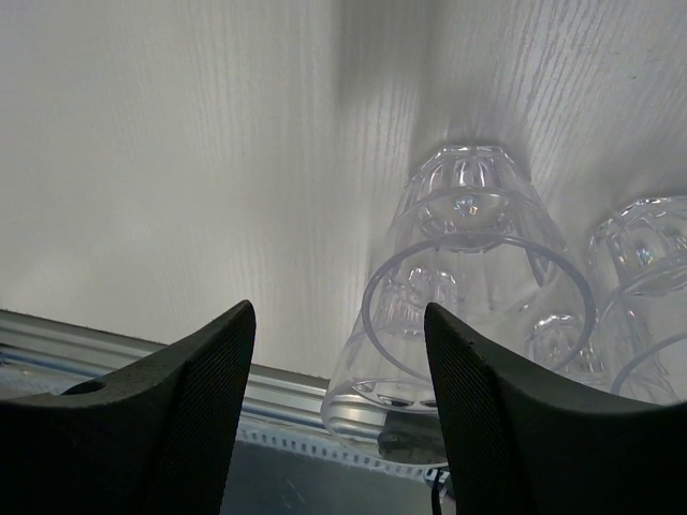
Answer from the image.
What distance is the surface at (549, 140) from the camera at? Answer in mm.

195 mm

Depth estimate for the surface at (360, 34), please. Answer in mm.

182 mm

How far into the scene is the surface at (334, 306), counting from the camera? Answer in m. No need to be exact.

0.29 m

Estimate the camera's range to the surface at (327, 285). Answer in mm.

283 mm

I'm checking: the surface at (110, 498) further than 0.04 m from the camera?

yep

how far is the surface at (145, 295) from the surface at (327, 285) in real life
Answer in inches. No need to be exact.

6 in

